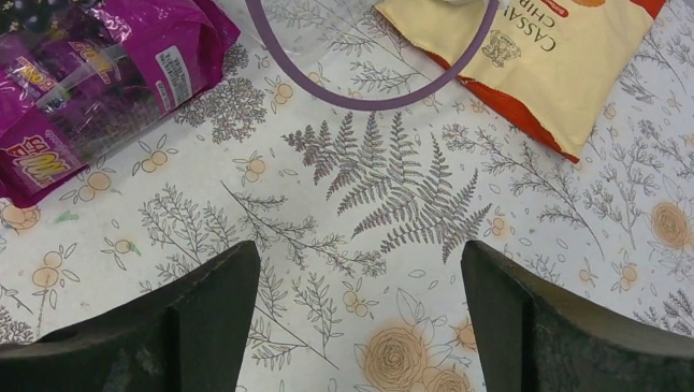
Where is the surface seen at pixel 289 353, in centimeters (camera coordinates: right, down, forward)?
(-3.5, 9.6, 28.2)

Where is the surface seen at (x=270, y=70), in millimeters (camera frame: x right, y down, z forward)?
(-54, -89, 331)

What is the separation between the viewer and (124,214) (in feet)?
0.93

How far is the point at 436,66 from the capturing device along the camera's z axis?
1.198ft

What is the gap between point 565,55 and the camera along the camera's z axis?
1.205 ft

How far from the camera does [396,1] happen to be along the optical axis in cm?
35.5

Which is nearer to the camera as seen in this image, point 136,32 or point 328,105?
point 136,32

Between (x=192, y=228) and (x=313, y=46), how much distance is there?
158mm

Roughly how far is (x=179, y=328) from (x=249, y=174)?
224 mm

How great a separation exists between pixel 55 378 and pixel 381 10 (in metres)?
0.34

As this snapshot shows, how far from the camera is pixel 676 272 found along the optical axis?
365mm

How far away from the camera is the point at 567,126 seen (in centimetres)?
35.8

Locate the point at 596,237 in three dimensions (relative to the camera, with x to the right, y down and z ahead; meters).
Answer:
(0.196, 0.033, 0.356)

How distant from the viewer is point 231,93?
0.32 m

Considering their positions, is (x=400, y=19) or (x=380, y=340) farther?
(x=400, y=19)

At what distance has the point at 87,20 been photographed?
23.0 centimetres

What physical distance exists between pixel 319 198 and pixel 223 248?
0.228 ft

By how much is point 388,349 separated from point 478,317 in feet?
0.58

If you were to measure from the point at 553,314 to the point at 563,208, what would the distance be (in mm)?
302

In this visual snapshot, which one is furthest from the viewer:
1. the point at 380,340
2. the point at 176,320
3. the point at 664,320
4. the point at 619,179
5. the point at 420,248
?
the point at 619,179

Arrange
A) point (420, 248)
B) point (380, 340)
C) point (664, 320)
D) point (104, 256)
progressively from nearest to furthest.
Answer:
point (104, 256), point (380, 340), point (420, 248), point (664, 320)

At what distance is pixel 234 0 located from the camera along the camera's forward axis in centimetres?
33.9

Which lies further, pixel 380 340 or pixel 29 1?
pixel 380 340
